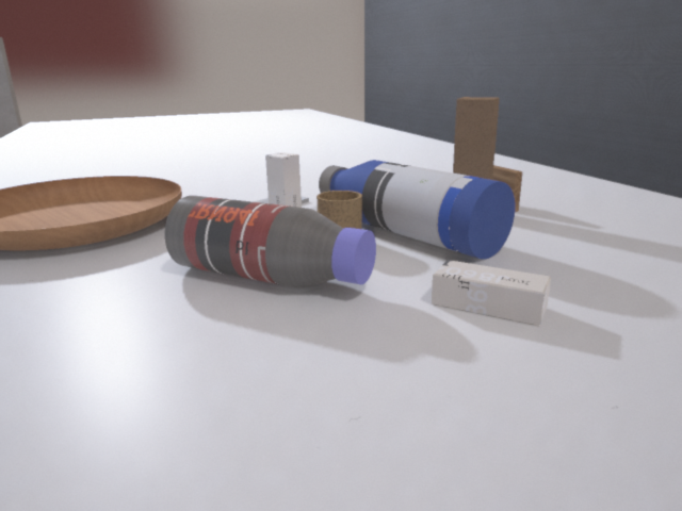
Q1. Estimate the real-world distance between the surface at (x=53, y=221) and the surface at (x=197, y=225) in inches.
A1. About 8.0 inches

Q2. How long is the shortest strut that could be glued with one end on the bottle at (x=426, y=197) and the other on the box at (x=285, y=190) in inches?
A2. About 0.6 inches

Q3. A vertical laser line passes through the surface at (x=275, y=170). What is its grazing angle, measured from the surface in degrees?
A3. About 0°

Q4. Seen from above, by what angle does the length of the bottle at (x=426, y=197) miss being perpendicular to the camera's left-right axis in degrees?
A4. About 40°

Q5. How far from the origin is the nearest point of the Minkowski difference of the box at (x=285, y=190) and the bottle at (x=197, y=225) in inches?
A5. About 3.7 inches

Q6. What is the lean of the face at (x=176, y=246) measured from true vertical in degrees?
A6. About 5°

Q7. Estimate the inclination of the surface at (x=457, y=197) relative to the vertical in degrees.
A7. About 41°

